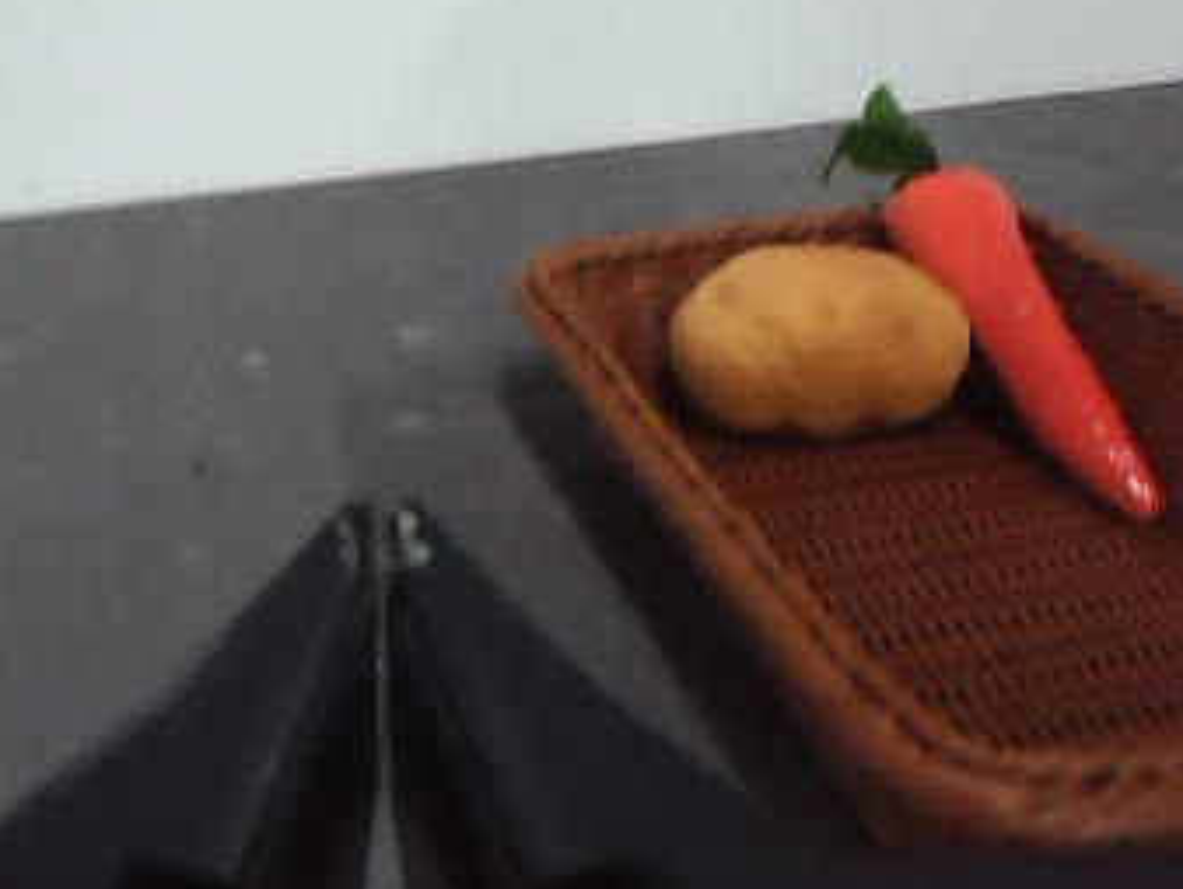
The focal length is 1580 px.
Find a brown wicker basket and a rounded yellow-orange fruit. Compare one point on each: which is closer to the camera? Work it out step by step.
Brown wicker basket: at (1020, 666), depth: about 40.4 cm
Rounded yellow-orange fruit: at (810, 337), depth: about 49.1 cm
Comparison: 40.4 < 49.1
Closer to the camera: brown wicker basket
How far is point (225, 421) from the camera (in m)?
0.573
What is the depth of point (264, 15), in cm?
76.5
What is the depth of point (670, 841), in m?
0.079
